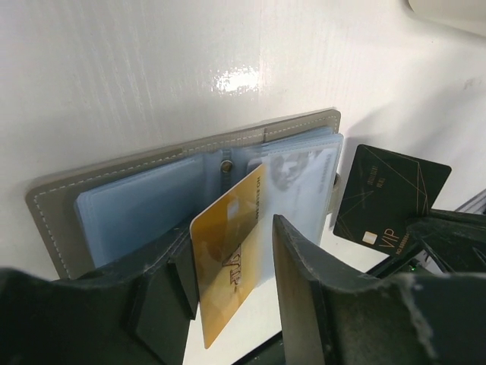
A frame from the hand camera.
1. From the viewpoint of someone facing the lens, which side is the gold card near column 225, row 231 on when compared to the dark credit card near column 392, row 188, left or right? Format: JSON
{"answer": "right"}
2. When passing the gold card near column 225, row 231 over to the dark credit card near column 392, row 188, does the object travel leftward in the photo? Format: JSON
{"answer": "no"}
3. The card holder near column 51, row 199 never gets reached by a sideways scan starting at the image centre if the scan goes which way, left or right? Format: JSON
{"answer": "right"}
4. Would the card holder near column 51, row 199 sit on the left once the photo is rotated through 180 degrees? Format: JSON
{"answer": "no"}
